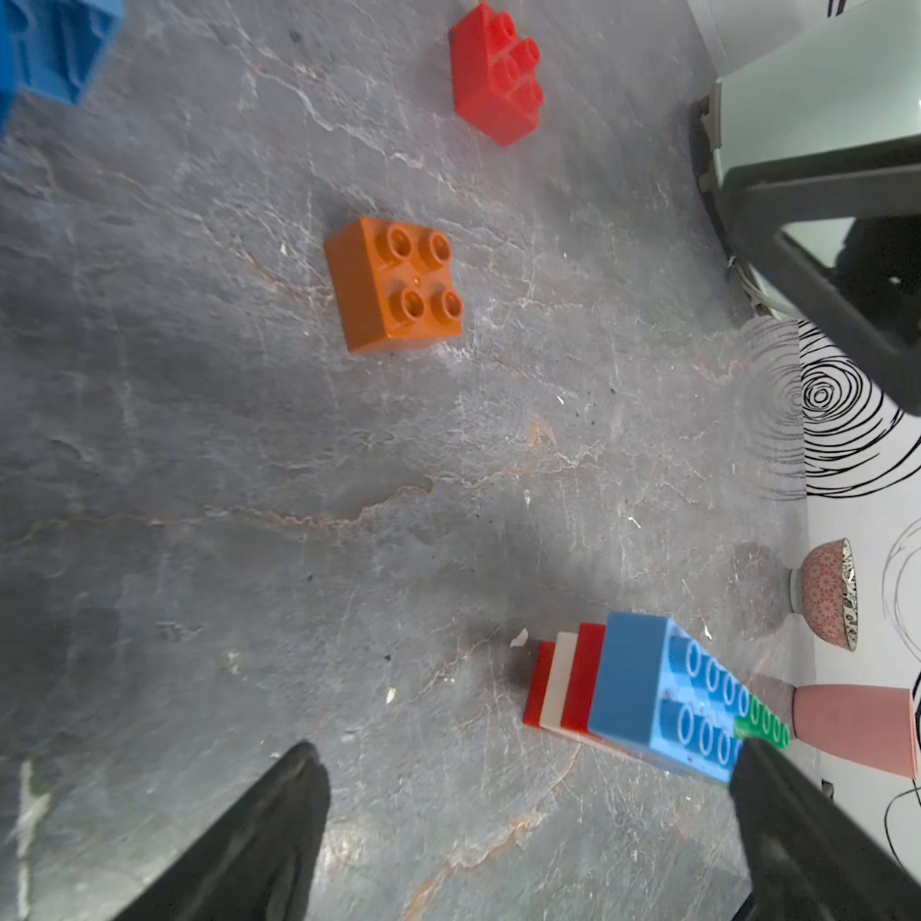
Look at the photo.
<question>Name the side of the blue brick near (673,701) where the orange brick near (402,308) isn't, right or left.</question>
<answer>Right</answer>
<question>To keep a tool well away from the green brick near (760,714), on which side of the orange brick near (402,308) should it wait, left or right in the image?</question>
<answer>Left</answer>
